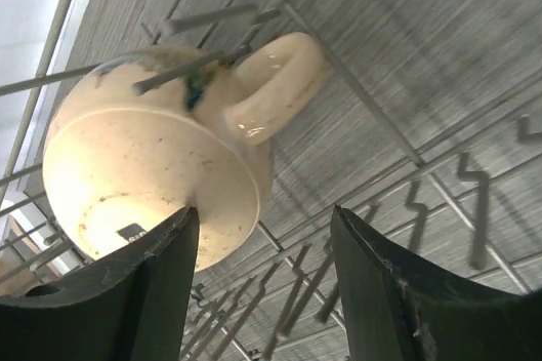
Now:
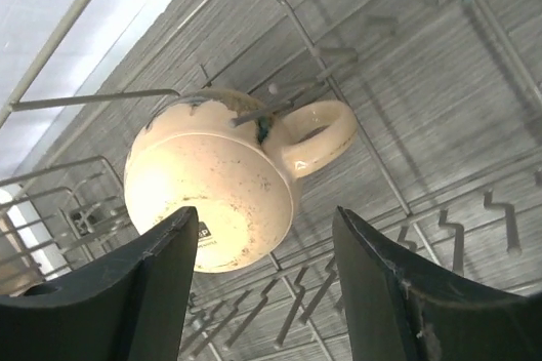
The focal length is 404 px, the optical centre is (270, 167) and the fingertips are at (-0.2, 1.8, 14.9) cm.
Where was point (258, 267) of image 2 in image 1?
[257, 249]
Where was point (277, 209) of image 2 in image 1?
[229, 192]
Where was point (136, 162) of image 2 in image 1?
[47, 157]
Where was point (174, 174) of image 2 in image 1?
[84, 169]
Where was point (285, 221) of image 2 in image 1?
[248, 203]
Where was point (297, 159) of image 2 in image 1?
[246, 122]
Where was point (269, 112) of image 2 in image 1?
[209, 65]
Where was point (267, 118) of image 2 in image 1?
[205, 73]
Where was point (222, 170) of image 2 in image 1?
[140, 155]
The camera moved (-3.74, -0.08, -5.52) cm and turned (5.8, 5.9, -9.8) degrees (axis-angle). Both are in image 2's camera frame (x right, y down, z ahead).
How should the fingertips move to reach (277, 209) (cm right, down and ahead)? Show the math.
In image 1: (229, 192)
Lens distortion: small
Corrected for the turn = (229, 192) rotated by (-5.8, -5.9, 9.8) degrees = (179, 223)
Parallax in x = 179 - 277 = -98 px
Pixels from centre = 179 - 270 = -91 px
Depth = (focal length · move right - pixels from centre · move ahead) / parallax = (404 · (-3.74) - (-91) · (-5.52)) / (-98) = (-1510.96 - 502.32) / (-98) = -2013.28 / (-98) = 20.5 cm
Right of the camera = (x - centre x) · depth / focal length = (277 - 270) · 20.5 / 404 = 0.4 cm
Down from the camera = (y - centre y) · depth / focal length = (209 - 167) · 20.5 / 404 = 2.1 cm
From the fingertips = (right, down, depth) - fingertips = (0.4, 2.1, 20.5) - (-0.2, 1.8, 14.9) = (0.6, 0.3, 5.6) cm
Between the fingers? no
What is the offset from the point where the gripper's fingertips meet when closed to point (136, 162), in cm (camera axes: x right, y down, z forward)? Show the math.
In image 1: (47, 157)
Lens distortion: small
Corrected for the turn = (47, 157) rotated by (-5.8, -5.9, 9.8) degrees = (-8, 154)
Parallax in x = -8 - 136 = -144 px
Pixels from centre = -8 - 270 = -278 px
Depth = (focal length · move right - pixels from centre · move ahead) / parallax = (404 · (-3.74) - (-278) · (-5.52)) / (-144) = (-1510.96 - 1534.56) / (-144) = -3045.52 / (-144) = 21.1 cm
Right of the camera = (x - centre x) · depth / focal length = (136 - 270) · 21.1 / 404 = -7.0 cm
Down from the camera = (y - centre y) · depth / focal length = (162 - 167) · 21.1 / 404 = -0.3 cm
From the fingertips = (right, down, depth) - fingertips = (-7.0, -0.3, 21.1) - (-0.2, 1.8, 14.9) = (-6.8, -2.1, 6.2) cm
Between the fingers? no
